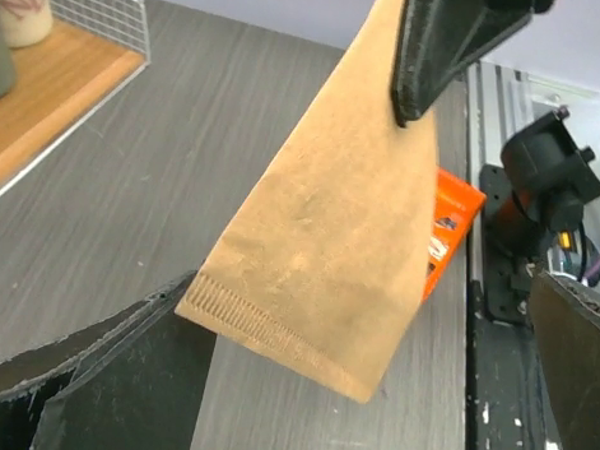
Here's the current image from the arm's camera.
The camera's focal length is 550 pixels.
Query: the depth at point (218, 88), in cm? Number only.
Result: 63.6
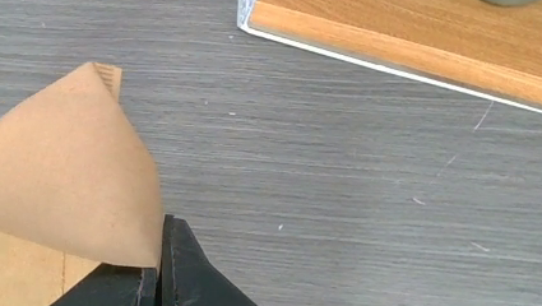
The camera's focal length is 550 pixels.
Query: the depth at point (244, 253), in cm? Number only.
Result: 38.3
